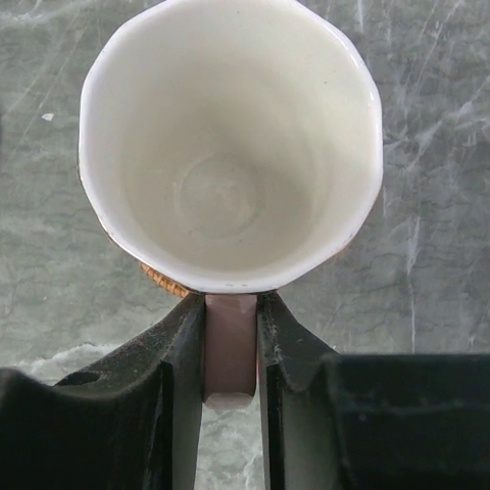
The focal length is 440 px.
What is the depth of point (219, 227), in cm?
16.7
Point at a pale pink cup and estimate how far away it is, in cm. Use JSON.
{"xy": [231, 153], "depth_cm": 16.7}
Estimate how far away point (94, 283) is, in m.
0.228
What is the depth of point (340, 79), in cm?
12.5
